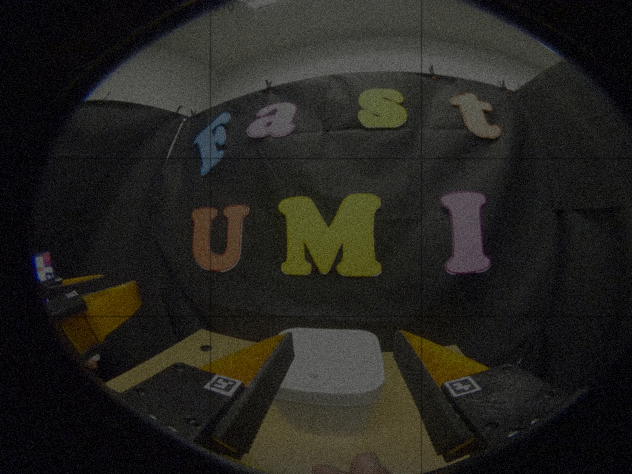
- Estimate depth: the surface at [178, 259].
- ~84 cm
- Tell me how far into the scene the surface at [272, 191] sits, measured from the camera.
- ~76 cm
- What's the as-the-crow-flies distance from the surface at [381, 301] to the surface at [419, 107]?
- ~84 cm
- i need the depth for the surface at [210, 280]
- ~80 cm
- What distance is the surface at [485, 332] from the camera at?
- ~53 cm
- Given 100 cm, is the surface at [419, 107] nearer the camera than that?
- yes
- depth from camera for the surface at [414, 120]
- ~64 cm
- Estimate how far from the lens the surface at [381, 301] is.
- ~63 cm
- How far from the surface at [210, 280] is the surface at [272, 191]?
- ~48 cm
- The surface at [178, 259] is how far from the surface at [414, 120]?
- ~117 cm
